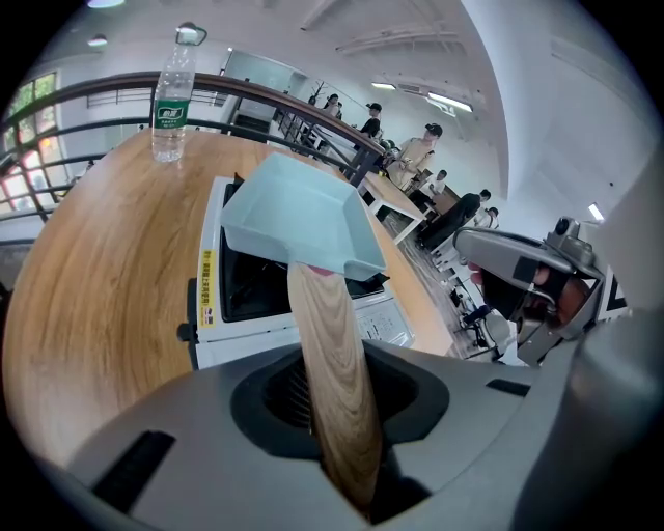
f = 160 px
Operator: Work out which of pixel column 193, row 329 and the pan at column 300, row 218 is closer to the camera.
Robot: pixel column 193, row 329
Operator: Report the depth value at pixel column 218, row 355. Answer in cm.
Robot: around 9.5 cm
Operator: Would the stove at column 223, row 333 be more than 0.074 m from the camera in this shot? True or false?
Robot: true
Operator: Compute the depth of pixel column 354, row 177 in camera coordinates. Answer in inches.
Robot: around 40.2 in
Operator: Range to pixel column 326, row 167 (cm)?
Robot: around 75.2 cm
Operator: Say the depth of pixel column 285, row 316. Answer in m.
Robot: around 0.141 m
